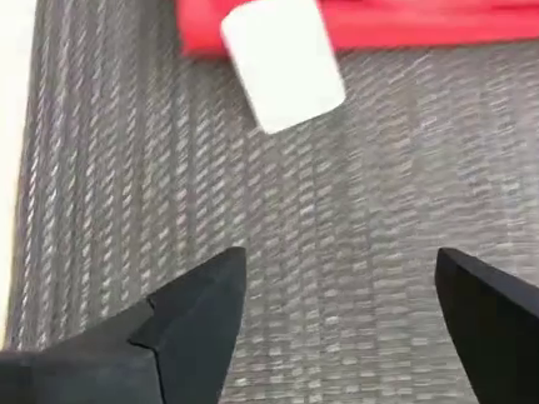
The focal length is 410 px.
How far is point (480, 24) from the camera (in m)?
0.20
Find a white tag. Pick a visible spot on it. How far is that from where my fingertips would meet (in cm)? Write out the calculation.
Where the fingertips would meet: pixel (356, 272), depth ≈ 10.9 cm
White tag: pixel (282, 56), depth ≈ 17.6 cm
Ahead = object depth − fingertip depth = 17.6 − 10.9 = 6.7 cm
Right of the fingertips ≈ -2.6 cm
Down from the fingertips ≈ -8.2 cm
Total distance = √(ahead² + right² + down²) = √(6.7² + (-2.6)² + (-8.2)²) = 10.9 cm
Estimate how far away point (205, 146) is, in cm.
18.1
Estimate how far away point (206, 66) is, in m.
0.19
